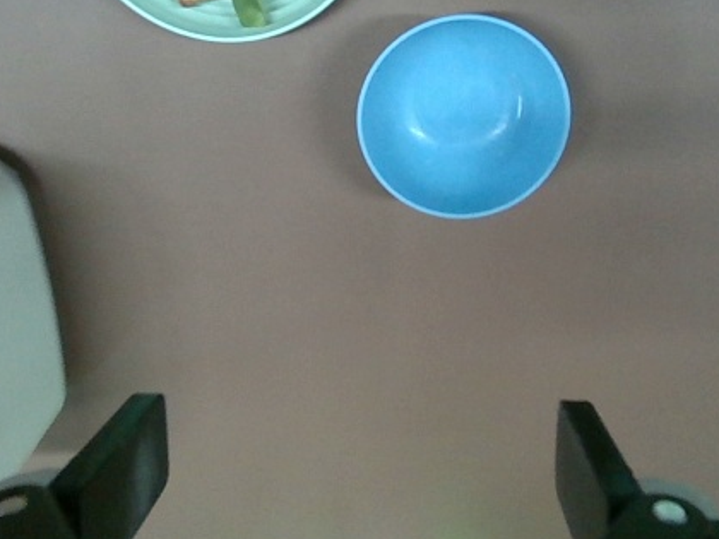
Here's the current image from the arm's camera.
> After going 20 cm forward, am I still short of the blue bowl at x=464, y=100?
yes
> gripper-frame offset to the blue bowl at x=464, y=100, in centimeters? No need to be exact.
Shift 5 cm to the right, 9 cm up and 31 cm forward.
